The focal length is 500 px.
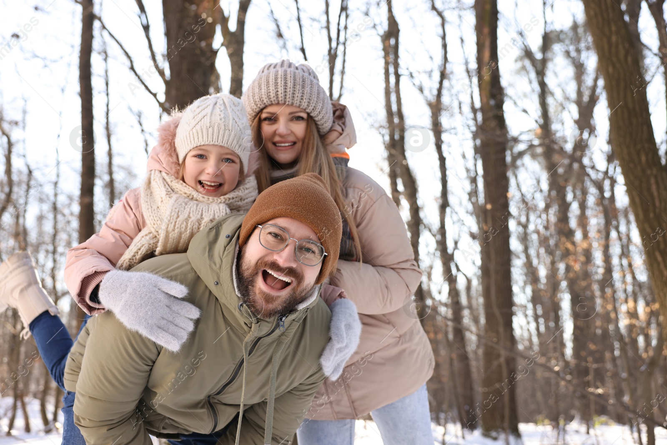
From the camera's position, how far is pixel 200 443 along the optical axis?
2178mm

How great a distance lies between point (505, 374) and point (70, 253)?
21.1ft

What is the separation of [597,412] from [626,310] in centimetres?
658

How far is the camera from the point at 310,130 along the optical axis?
2.52 meters

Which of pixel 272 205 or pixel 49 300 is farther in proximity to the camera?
pixel 49 300

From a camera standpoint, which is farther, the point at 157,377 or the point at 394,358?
the point at 394,358

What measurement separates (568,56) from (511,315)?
935 cm

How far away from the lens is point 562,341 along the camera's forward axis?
27.9ft

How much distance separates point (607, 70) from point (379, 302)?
3.20m

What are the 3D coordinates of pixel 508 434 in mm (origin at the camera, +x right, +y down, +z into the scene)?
(2439, 2953, 7000)

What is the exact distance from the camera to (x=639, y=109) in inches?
157

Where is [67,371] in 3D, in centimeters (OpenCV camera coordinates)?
(-108, 60, 204)

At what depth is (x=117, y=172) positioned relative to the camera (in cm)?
1287

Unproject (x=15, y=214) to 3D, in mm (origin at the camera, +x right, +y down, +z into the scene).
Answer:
(-6124, -161, 9672)

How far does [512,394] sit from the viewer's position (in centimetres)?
747

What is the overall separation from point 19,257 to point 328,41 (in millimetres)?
4258

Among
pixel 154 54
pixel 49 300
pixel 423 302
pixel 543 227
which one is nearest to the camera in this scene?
pixel 49 300

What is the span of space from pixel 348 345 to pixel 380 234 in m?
0.61

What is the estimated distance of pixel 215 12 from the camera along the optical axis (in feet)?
14.6

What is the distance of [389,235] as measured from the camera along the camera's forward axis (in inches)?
95.9

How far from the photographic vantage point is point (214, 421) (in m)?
1.98

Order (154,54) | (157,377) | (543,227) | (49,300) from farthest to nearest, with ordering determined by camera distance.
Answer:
1. (543,227)
2. (154,54)
3. (49,300)
4. (157,377)

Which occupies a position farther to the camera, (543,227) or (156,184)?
(543,227)
